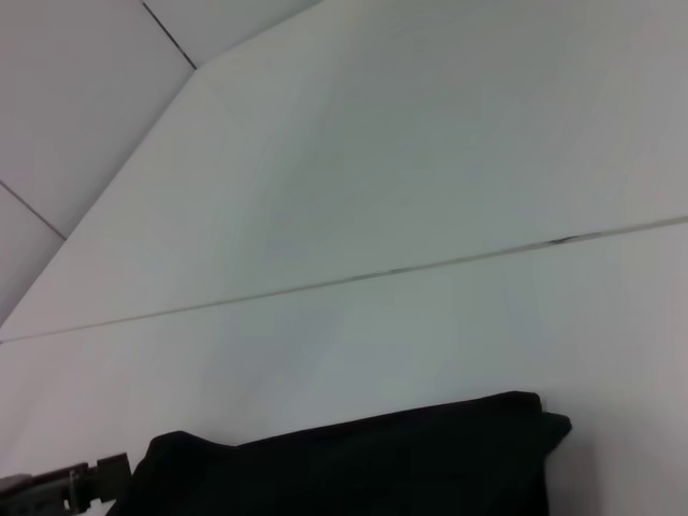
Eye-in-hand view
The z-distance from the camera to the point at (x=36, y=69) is 899 millimeters.
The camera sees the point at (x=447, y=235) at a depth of 439 millimeters.
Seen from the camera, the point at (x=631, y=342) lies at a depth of 310 millimeters.
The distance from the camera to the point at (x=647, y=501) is 258 millimeters.
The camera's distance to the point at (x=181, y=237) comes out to 688 millimeters.
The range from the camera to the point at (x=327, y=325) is 446 millimeters.
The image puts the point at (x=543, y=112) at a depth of 477 millimeters.
